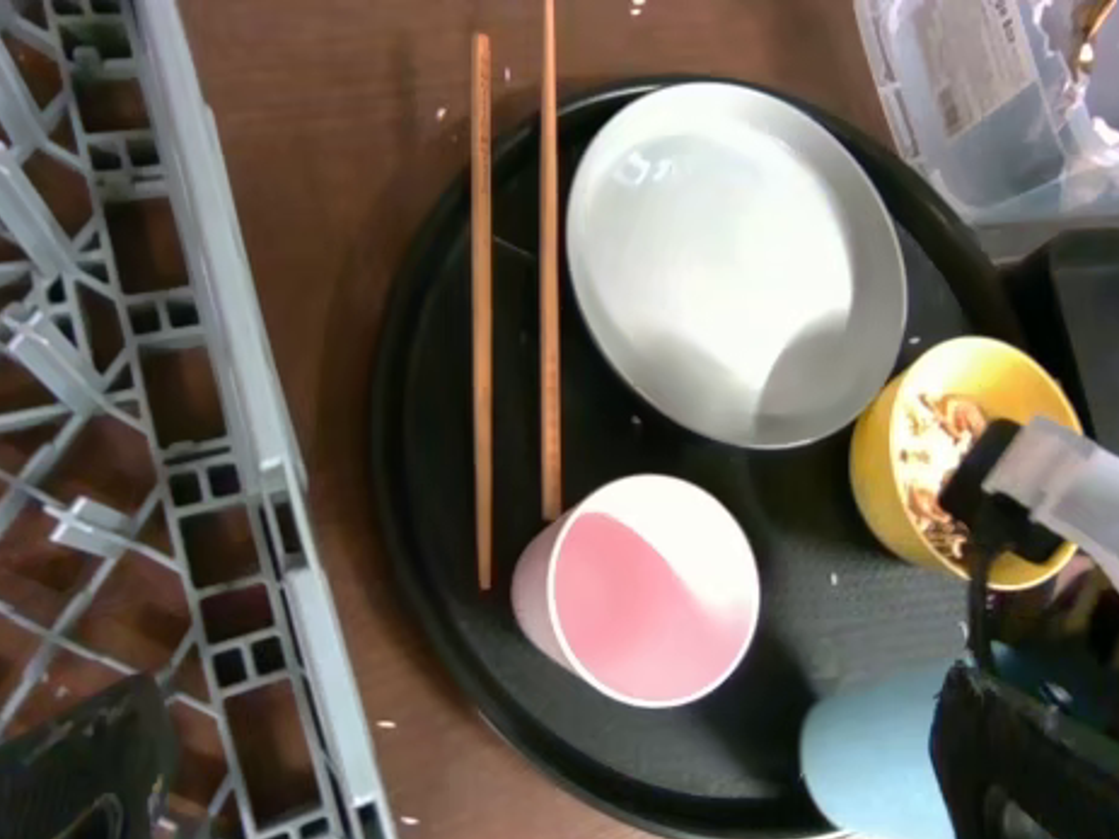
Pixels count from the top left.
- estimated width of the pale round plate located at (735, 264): 7.4 inches
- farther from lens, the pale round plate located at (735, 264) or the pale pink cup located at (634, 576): The pale round plate
